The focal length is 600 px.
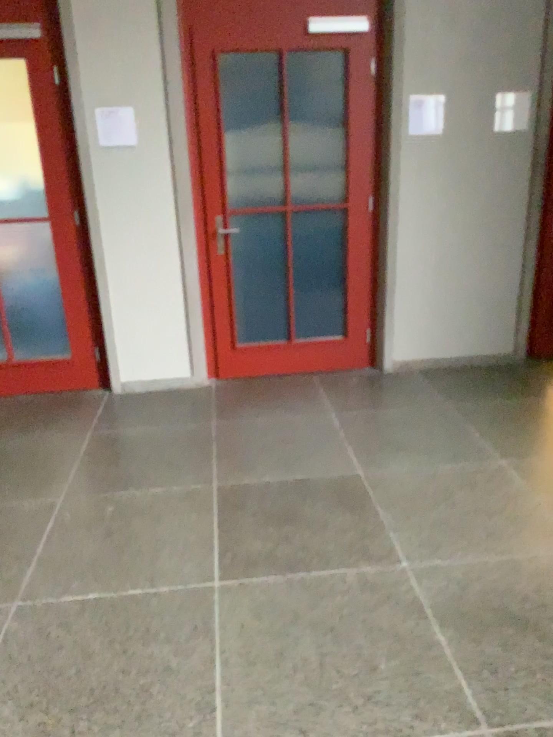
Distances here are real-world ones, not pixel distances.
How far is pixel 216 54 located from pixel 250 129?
45 centimetres

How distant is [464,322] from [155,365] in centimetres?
209

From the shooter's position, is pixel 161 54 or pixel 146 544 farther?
pixel 161 54

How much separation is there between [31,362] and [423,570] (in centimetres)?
285

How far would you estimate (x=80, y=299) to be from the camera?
3.81m

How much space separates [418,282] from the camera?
3971mm

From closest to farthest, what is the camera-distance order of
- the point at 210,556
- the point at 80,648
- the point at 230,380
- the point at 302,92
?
the point at 80,648 → the point at 210,556 → the point at 302,92 → the point at 230,380

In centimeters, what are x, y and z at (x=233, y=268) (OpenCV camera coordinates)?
(-27, -60, 388)

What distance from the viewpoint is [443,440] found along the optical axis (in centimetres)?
312

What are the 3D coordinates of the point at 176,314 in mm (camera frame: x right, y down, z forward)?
(-637, -298, 3844)

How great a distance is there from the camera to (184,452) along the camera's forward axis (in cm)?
312

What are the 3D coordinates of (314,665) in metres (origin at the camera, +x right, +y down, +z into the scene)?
(0.11, 0.90, 1.77)

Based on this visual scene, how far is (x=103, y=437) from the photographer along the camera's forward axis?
3307 millimetres

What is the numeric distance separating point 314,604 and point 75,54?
122 inches

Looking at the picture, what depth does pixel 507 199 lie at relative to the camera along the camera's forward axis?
3.85m

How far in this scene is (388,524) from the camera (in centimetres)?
244

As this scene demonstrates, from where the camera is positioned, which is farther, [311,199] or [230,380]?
[230,380]

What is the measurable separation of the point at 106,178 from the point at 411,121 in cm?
186

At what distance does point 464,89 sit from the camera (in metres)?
3.62

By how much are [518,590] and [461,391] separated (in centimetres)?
185

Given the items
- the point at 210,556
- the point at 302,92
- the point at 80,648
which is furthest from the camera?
the point at 302,92

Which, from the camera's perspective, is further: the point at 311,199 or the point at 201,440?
the point at 311,199

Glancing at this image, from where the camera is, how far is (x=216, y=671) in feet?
5.79
